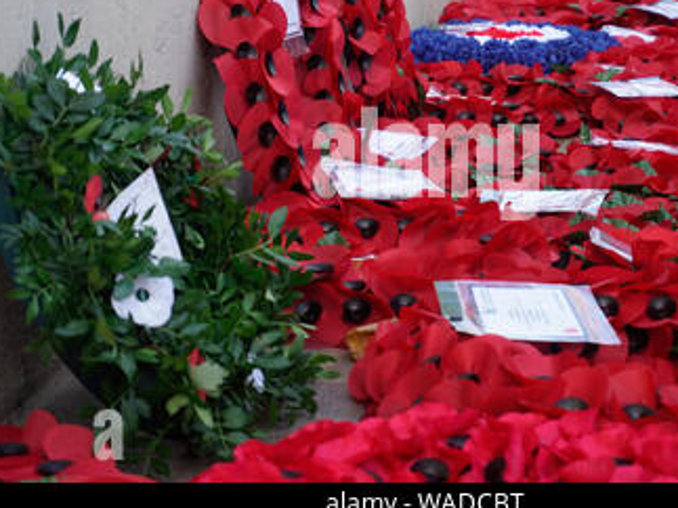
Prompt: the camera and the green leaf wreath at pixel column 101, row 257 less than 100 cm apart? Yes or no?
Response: No.

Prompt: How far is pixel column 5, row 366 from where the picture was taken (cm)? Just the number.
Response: 165.5

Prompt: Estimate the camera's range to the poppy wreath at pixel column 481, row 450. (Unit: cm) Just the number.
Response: 152.0

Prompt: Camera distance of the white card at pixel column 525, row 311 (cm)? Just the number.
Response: 178.5

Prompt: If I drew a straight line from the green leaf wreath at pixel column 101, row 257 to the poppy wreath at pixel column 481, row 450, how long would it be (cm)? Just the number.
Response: 38.5

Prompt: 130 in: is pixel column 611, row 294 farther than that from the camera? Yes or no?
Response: No.

